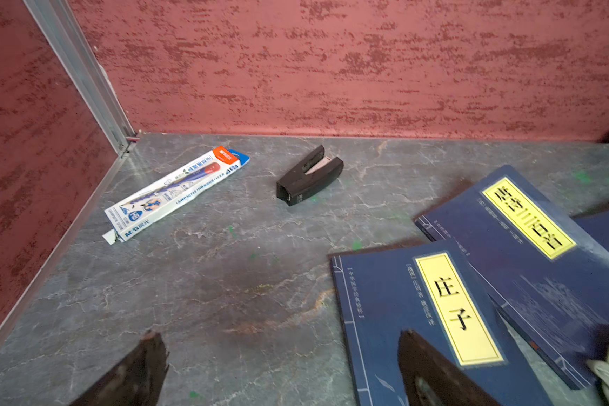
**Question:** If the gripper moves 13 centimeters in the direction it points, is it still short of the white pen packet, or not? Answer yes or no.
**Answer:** Yes

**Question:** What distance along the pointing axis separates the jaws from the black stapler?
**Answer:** 24.6 centimeters

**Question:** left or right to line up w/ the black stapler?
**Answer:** Right

